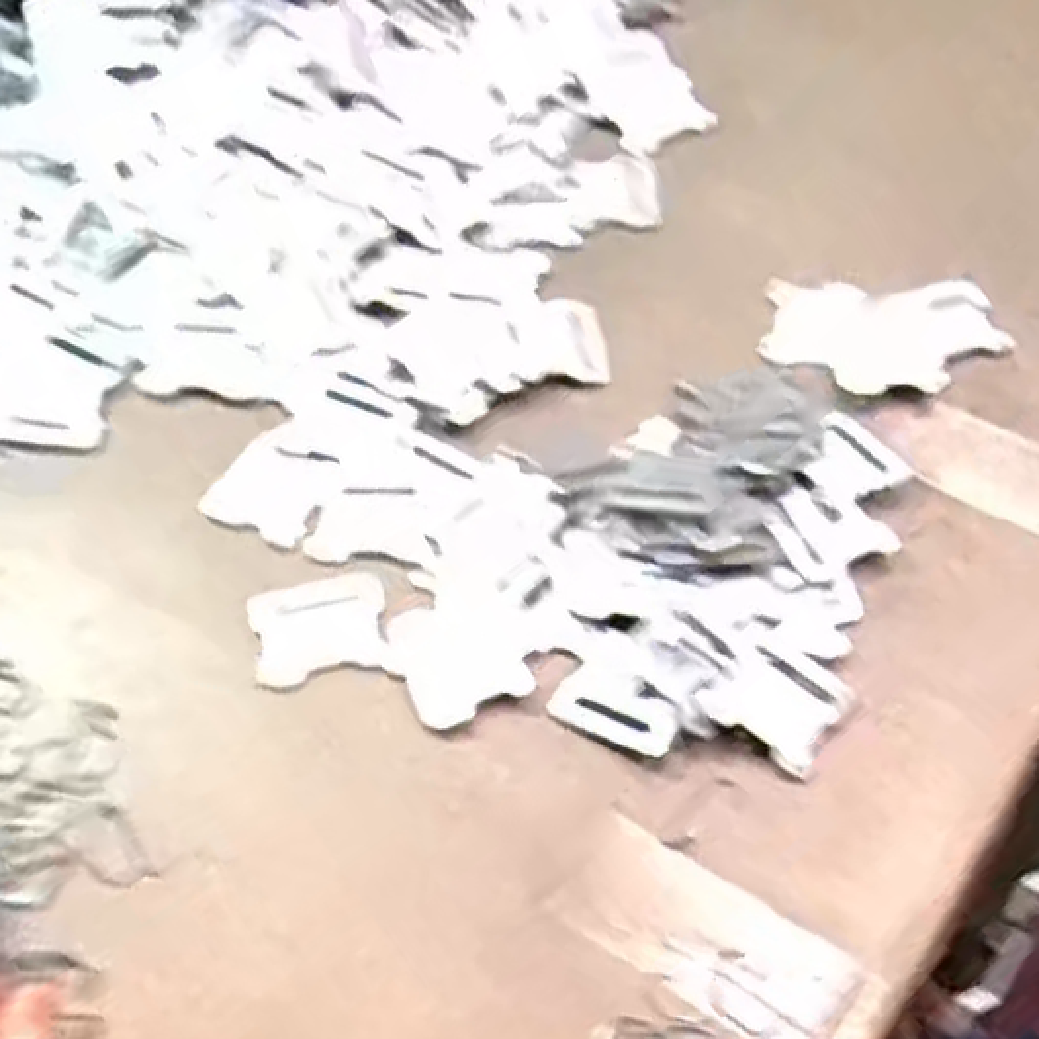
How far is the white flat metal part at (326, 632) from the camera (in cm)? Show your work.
Edge pixels: (250, 630), (387, 600)
Actual span ≈ 5.9 cm
Span in pixels = √((387 - 250)² + (630 - 600)²) = 140 px
Focal length ≈ 1310 px
Depth = focal length × actual span / span in pixels = 1310 × 5.9 / 140 = 55.2 cm
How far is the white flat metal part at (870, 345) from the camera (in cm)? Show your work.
Edge pixels: (758, 347), (1014, 343)
Actual span ≈ 12.0 cm
Span in pixels = √((1014 - 758)² + (347 - 343)²) = 256 px
Depth = focal length × actual span / span in pixels = 1310 × 12.0 / 256 = 61.4 cm
